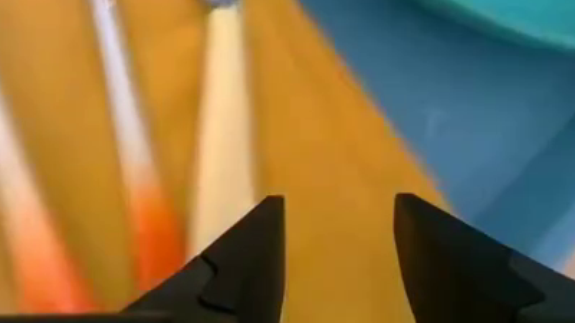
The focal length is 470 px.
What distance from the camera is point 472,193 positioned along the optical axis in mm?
158

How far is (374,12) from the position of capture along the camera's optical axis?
16.2 cm

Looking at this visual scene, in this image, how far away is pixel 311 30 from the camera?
0.154m

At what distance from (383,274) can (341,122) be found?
5.0cm

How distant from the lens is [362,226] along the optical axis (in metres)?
0.149

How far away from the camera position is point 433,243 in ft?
0.270

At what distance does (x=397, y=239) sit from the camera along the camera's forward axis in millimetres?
105

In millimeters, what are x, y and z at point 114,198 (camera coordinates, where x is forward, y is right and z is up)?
(138, -51, -11)

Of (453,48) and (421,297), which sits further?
(453,48)

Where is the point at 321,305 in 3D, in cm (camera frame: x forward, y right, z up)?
(14.4, 1.0, -4.3)

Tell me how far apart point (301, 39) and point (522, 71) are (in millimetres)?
84

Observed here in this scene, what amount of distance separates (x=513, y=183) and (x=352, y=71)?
68 mm

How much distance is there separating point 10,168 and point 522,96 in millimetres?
169

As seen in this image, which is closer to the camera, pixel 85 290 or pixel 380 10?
pixel 85 290

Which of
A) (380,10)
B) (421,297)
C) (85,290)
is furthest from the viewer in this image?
(380,10)

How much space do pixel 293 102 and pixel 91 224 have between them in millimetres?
71

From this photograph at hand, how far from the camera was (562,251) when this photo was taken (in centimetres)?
13.9

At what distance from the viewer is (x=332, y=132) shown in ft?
0.496

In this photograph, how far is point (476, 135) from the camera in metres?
0.161

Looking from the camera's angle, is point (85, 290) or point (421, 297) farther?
point (85, 290)

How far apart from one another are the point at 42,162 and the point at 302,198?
78mm

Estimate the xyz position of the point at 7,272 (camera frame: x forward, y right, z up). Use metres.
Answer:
(0.130, -0.077, -0.030)

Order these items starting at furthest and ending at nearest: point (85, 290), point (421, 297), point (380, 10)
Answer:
point (380, 10) > point (85, 290) > point (421, 297)
